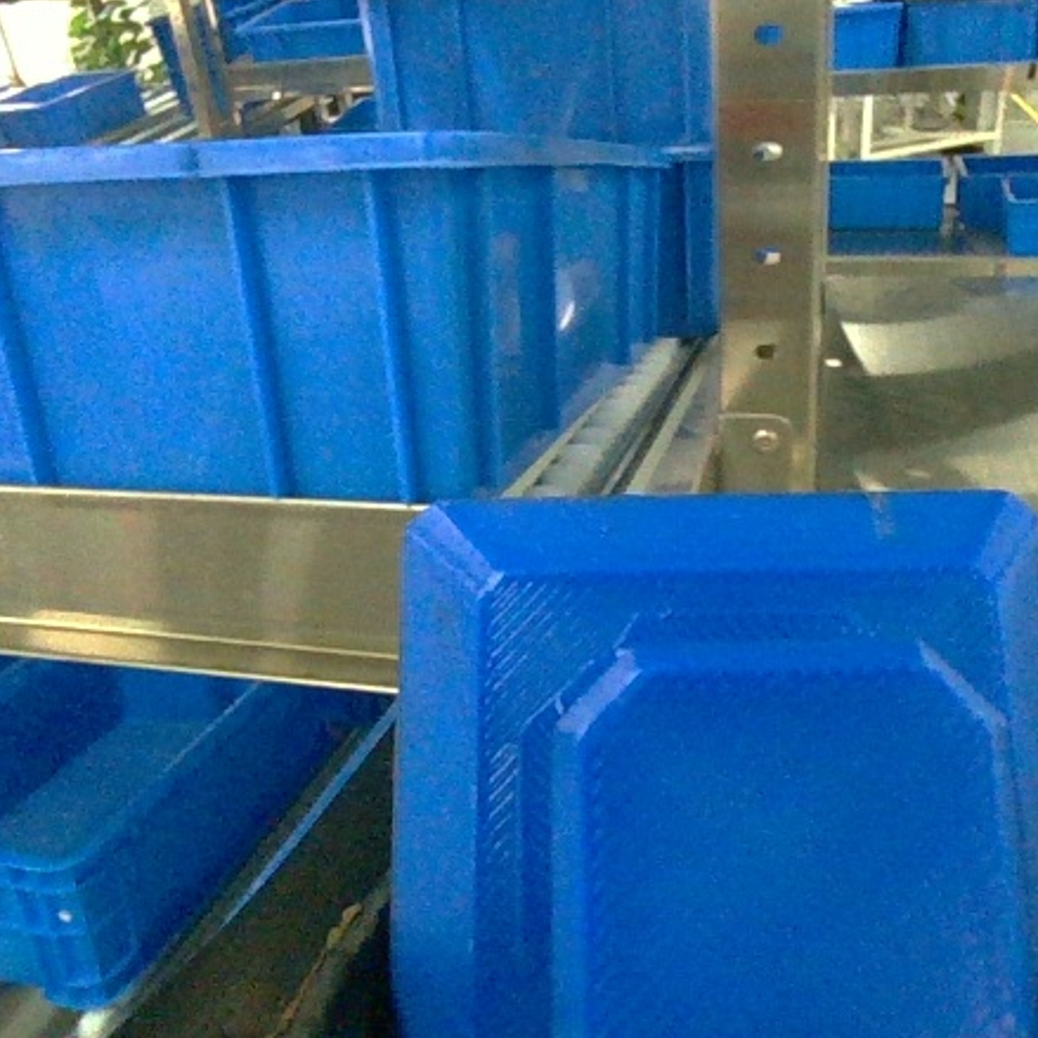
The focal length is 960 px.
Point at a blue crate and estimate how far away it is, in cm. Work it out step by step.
Position in the image: (320, 315)
Edges: (254, 140), (254, 492)
Size in the image = 492 - 140 = 352 px
True size ~ 16.0 cm
Distance = focal length * true size / size in the image = 960 * 16.0 / 352 = 43.6 cm
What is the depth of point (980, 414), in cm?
80.3
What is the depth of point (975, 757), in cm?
6.2
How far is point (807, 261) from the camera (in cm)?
46.7
